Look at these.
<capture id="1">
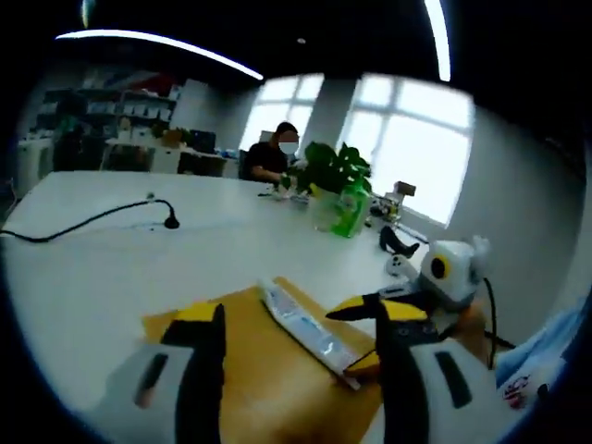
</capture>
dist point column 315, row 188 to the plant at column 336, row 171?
Straight line: 0.13 m.
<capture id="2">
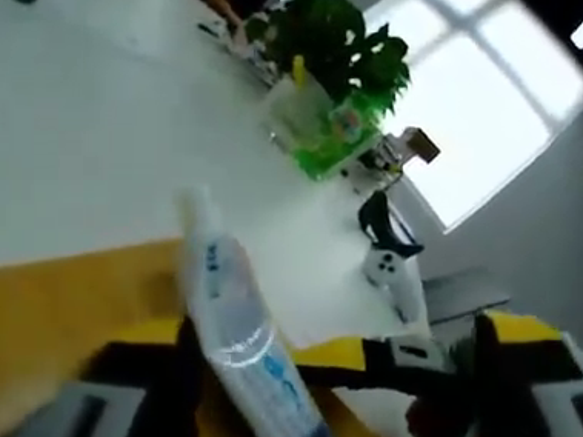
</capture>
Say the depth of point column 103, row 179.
The camera is 0.18 m from point column 103, row 179.
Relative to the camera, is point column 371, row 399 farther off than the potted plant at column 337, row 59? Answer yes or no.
No
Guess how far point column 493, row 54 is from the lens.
Estimated at 1.86 m.
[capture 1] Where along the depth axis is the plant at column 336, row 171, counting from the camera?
Its depth is about 0.86 m.
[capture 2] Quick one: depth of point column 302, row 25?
I'd estimate 0.66 m.
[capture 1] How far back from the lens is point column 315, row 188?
I'd say 0.82 m.
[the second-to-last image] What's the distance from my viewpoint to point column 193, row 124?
Somewhere near 3.91 m.
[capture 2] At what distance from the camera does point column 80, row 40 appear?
Maybe 0.22 m.
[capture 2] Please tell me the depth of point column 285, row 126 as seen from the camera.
0.58 m from the camera.
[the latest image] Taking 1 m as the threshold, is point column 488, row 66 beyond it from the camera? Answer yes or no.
Yes
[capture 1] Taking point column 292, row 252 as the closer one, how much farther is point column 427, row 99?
1.30 m, approximately.
